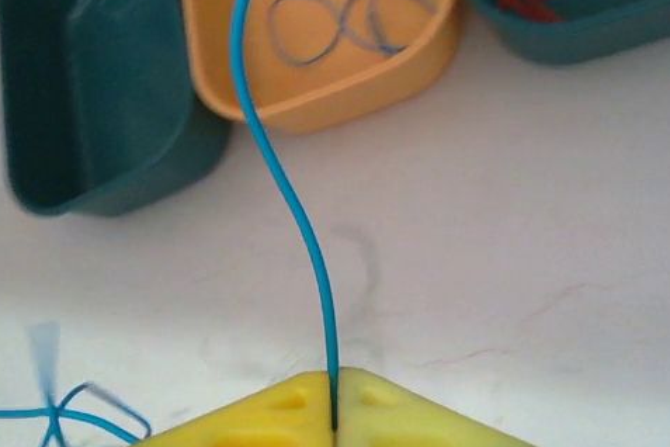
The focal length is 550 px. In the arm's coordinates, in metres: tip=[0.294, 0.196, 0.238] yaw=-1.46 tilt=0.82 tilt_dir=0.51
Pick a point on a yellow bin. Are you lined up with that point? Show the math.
Yellow bin: pixel (353, 23)
Where the gripper would land if lowered straight down: (495, 369)
Gap right in the image ≈ -0.077 m
Gap up in the image ≈ 0.224 m
Image right, in the arm's axes = (cos(yaw), sin(yaw)) = (cos(-1.46), sin(-1.46)) = (0.111, -0.994)
Image up, in the arm's axes = (-sin(yaw), cos(yaw)) = (0.994, 0.111)
Move = gap right × image right + gap up × image up = -0.077 × (0.111, -0.994) + 0.224 × (0.994, 0.111) = (0.214, 0.101) m
Target = tip + move = (0.294, 0.196) + (0.214, 0.101) = (0.508, 0.297) m
Distance to move = √(0.214² + 0.101²) = 0.237 m
Lined up (within 0.02 m)? 0.237 ≥ 0.02, so no
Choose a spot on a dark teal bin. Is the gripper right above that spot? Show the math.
Dark teal bin: pixel (110, 131)
Where the gripper would land if lowered straight down: (495, 369)
Gap right in the image ≈ -0.286 m
Gap up in the image ≈ 0.180 m
Image right, in the arm's axes = (cos(yaw), sin(yaw)) = (cos(-1.46), sin(-1.46)) = (0.111, -0.994)
Image up, in the arm's axes = (-sin(yaw), cos(yaw)) = (0.994, 0.111)
Move = gap right × image right + gap up × image up = -0.286 × (0.111, -0.994) + 0.180 × (0.994, 0.111) = (0.147, 0.304) m
Target = tip + move = (0.294, 0.196) + (0.147, 0.304) = (0.441, 0.500) m
Distance to move = √(0.147² + 0.304²) = 0.338 m
Lined up (within 0.02 m)? 0.338 ≥ 0.02, so no
